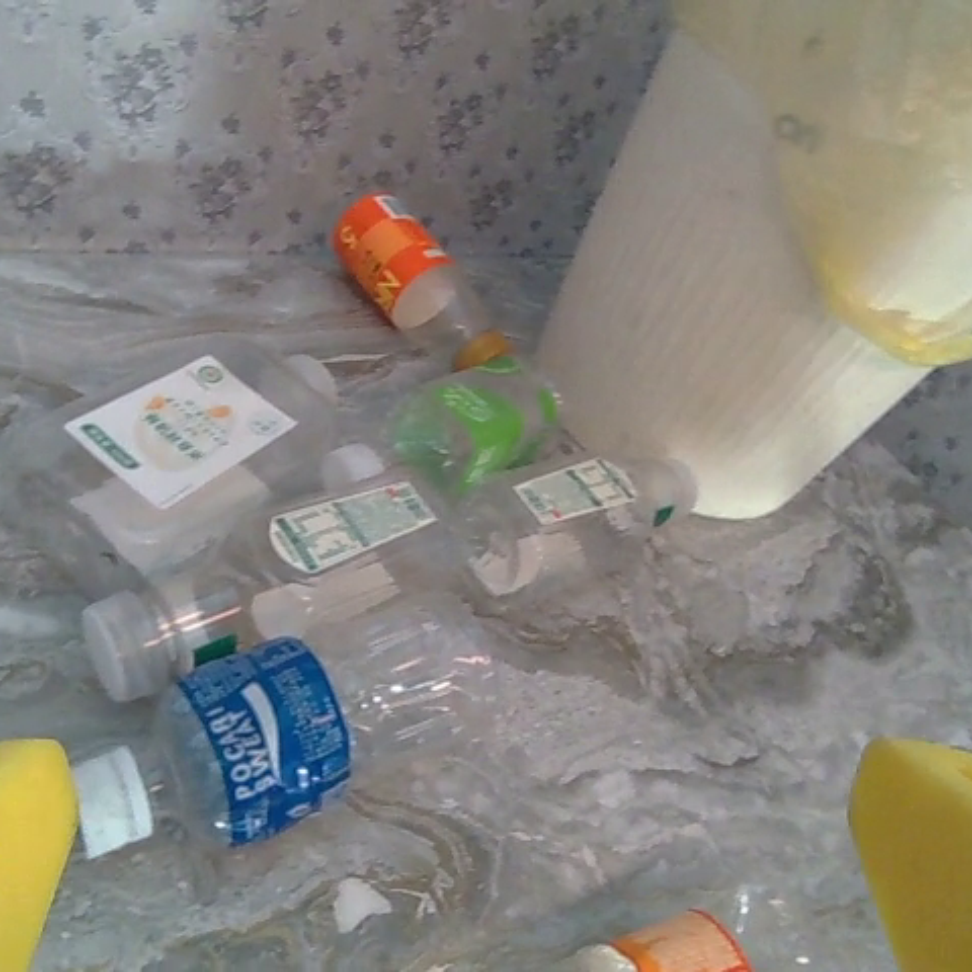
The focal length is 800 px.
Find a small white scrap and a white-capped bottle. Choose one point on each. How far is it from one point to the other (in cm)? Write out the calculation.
Small white scrap: at (361, 900), depth ≈ 30.0 cm
White-capped bottle: at (266, 734), depth ≈ 26.7 cm
Gap in the image plane ≈ 7.9 cm
Depth gap = 30.0 - 26.7 = 3.3 cm
Distance = sqrt(gap in the image plane^2 + depth gap^2) = sqrt(7.9^2 + 3.3^2) = 8.6 cm
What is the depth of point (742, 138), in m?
0.38
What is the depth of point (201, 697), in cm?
27.5
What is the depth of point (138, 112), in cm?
47.7
